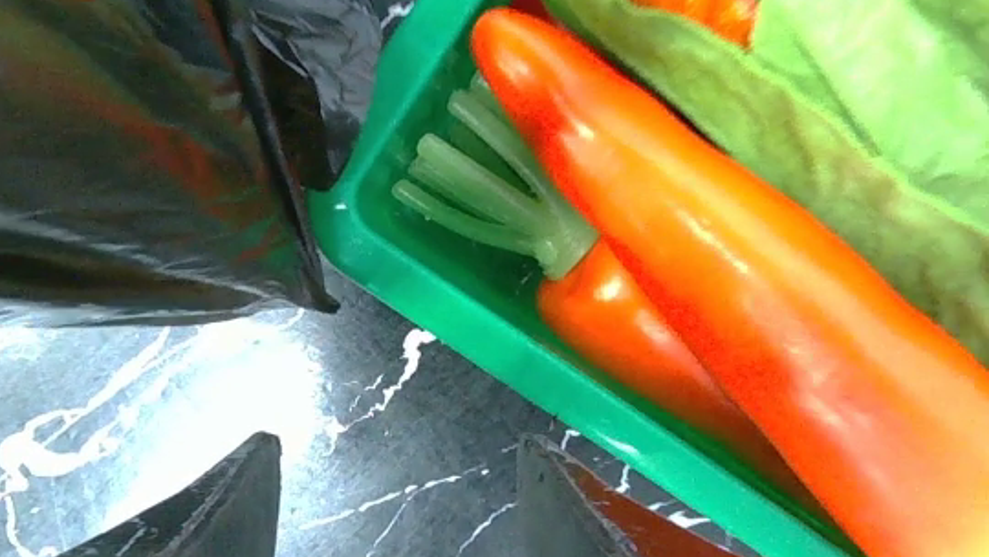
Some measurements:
the carrot located at column 869, row 398 offset from the jaw tips along pointing direction	7 mm.
the carrot located at column 869, row 398 left/right from fingers	96 mm right.
nearest to gripper (the green plastic tray located at column 466, row 290 | the trash bag located at column 129, row 125)	The green plastic tray.
